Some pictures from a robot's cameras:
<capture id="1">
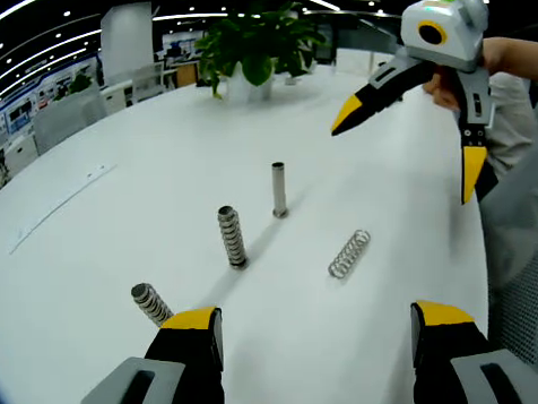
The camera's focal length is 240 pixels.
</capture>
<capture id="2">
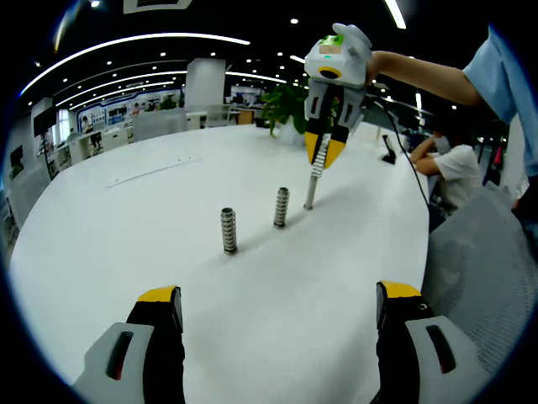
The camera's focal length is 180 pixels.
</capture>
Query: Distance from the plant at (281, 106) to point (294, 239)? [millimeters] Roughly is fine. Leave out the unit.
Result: 589
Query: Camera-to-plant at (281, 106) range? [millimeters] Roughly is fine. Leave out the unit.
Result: 632
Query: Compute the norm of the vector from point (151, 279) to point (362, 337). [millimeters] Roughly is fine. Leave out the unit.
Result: 225
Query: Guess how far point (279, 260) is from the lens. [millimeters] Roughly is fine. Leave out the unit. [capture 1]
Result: 205
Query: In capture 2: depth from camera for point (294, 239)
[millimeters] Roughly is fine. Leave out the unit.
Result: 234
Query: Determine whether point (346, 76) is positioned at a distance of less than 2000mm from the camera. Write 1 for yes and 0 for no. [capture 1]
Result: 1
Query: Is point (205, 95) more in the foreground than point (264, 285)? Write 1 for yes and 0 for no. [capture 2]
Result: 0
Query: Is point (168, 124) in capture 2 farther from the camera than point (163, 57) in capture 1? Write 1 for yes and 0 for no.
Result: 0
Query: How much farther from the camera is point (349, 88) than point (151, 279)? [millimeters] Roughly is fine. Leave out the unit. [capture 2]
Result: 41
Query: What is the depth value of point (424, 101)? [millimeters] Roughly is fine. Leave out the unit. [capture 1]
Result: 707
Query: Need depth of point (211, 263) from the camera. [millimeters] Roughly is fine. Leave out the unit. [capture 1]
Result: 208
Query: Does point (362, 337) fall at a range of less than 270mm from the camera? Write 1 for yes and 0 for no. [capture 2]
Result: 1
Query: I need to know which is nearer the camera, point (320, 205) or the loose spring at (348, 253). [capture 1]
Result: loose spring at (348, 253)
